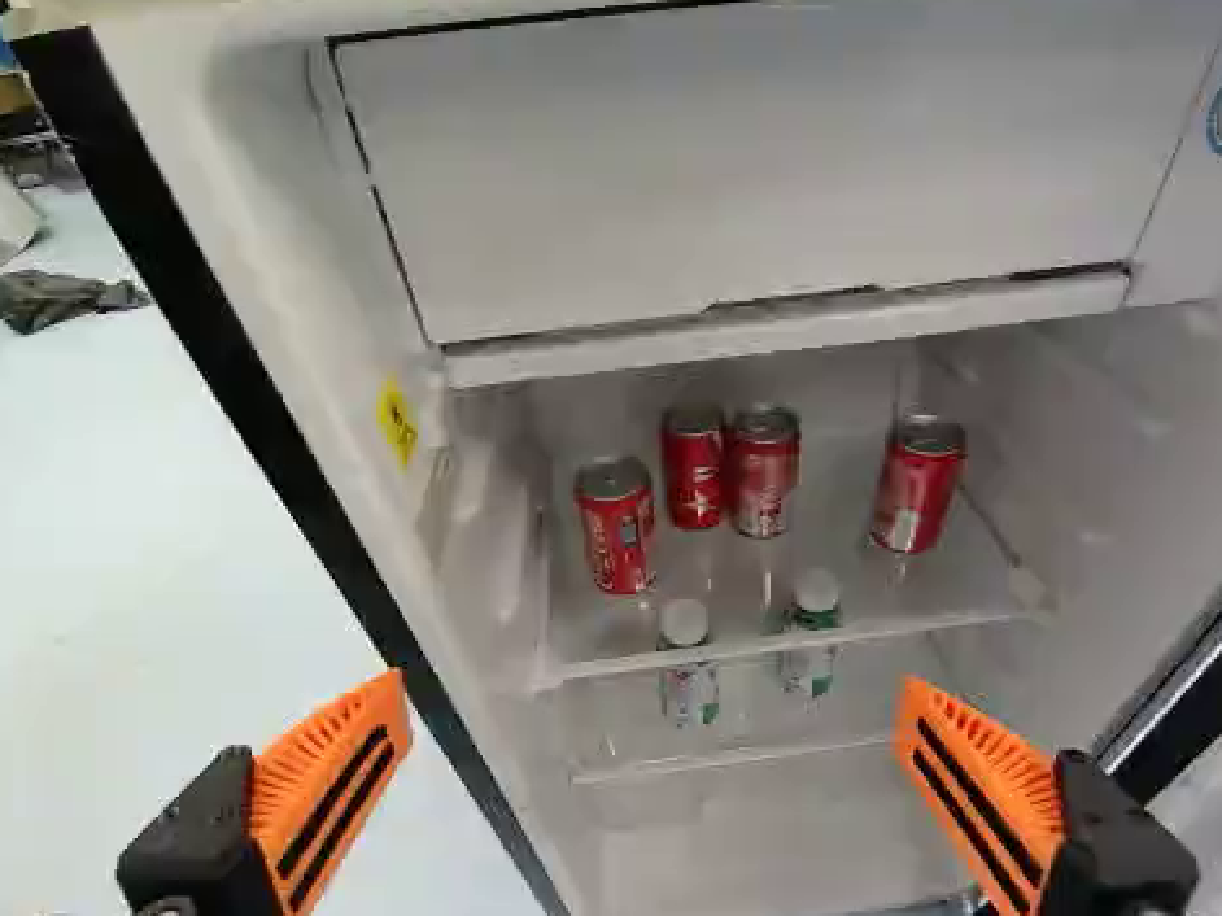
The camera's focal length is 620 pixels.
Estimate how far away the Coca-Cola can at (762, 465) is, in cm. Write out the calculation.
Real size ≈ 10.8 cm
Opposite edges: (762, 406), (762, 535)
Size in the image = 535 − 406 = 129 px
Distance from the camera = focal length × real size ÷ size in the image = 620 × 10.8 ÷ 129 = 51.9 cm
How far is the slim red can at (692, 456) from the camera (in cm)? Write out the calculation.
Real size ≈ 10.5 cm
Opposite edges: (692, 406), (692, 528)
Size in the image = 528 − 406 = 122 px
Distance from the camera = focal length × real size ÷ size in the image = 620 × 10.5 ÷ 122 = 53.4 cm
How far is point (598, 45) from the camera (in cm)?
20.8
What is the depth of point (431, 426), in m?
0.295
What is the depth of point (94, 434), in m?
1.571
